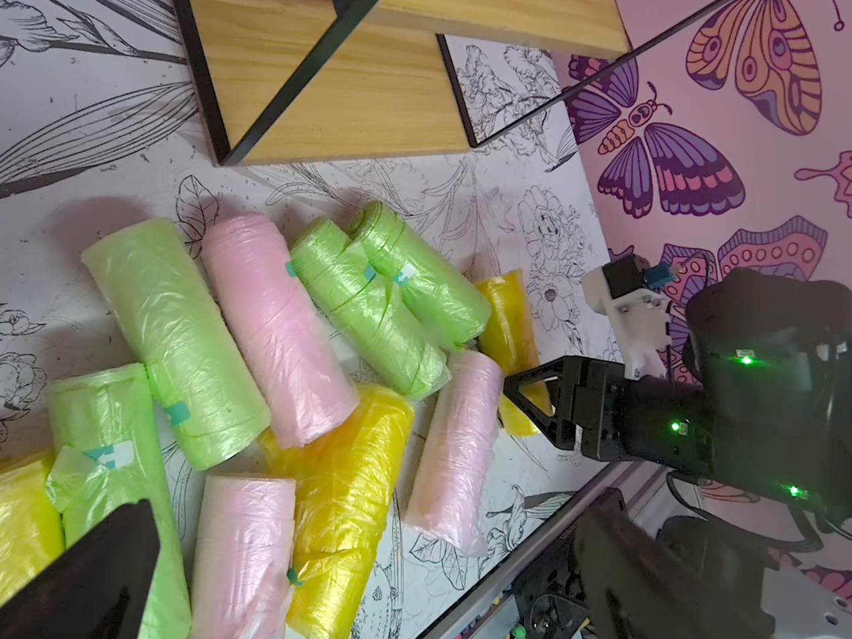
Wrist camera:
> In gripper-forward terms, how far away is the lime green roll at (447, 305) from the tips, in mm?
254 mm
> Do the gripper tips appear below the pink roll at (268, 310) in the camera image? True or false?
True
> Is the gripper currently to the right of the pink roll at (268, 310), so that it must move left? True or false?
True
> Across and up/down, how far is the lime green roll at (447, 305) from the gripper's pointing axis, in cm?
Right 6.2 cm and down 9.6 cm
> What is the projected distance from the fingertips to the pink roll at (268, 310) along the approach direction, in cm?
17.5 cm
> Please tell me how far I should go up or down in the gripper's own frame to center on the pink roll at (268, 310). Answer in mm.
Down 54 mm
